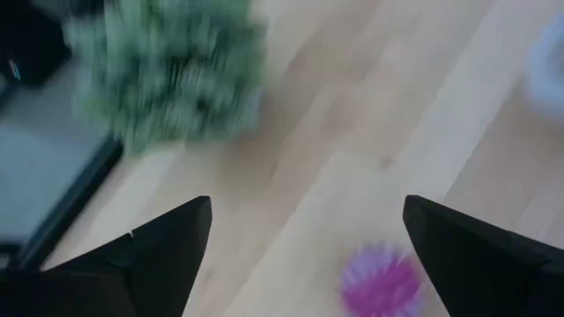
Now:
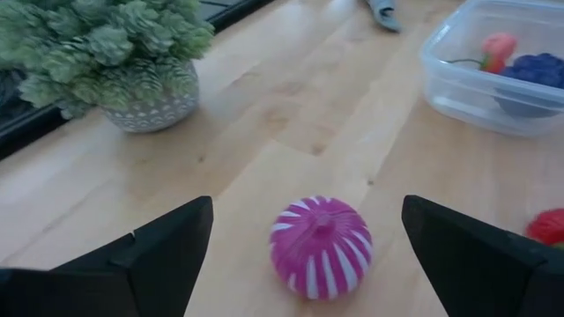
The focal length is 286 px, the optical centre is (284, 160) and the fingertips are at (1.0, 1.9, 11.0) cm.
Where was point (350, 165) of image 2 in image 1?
[417, 184]
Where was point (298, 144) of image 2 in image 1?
[363, 156]
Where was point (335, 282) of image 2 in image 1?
out of view
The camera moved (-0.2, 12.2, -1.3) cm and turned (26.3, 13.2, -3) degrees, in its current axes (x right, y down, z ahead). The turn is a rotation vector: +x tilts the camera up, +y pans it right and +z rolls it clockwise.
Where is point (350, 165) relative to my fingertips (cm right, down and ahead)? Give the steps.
In image 1: (417, 184)
Lens distortion: small
Without the rotation = (417, 184) rotated by (-26.3, -13.2, 3) degrees = (352, 331)
Parallax in y = 331 - 165 = 166 px
Pixels from centre = 331 - 160 = 171 px
Depth = (focal length · move down - pixels from centre · move ahead) / parallax = (286 · 12.2 - 171 · (-1.3)) / 166 = (3489.2 - (-222.3)) / 166 = 3711.5 / 166 = 22.4 cm
Right of the camera = (x - centre x) · depth / focal length = (350 - 284) · 22.4 / 286 = 5.2 cm
Down from the camera = (y - centre y) · depth / focal length = (165 - 160) · 22.4 / 286 = 0.4 cm
Offset = (right, down, depth) - fingertips = (5.2, 0.4, 22.4) - (1.0, 1.9, 11.0) = (4.2, -1.5, 11.4) cm
Between the fingers? no
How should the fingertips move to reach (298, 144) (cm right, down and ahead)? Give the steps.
In image 1: (363, 156)
Lens distortion: small
Without the rotation = (363, 156) rotated by (-26.3, -13.2, 3) degrees = (295, 297)
Parallax in y = 297 - 144 = 153 px
Pixels from centre = 297 - 160 = 137 px
Depth = (focal length · move down - pixels from centre · move ahead) / parallax = (286 · 12.2 - 137 · (-1.3)) / 153 = (3489.2 - (-178.1)) / 153 = 3667.3 / 153 = 24.0 cm
Right of the camera = (x - centre x) · depth / focal length = (298 - 284) · 24.0 / 286 = 1.2 cm
Down from the camera = (y - centre y) · depth / focal length = (144 - 160) · 24.0 / 286 = -1.3 cm
Offset = (right, down, depth) - fingertips = (1.2, -1.3, 24.0) - (1.0, 1.9, 11.0) = (0.2, -3.2, 13.0) cm
Between the fingers? no
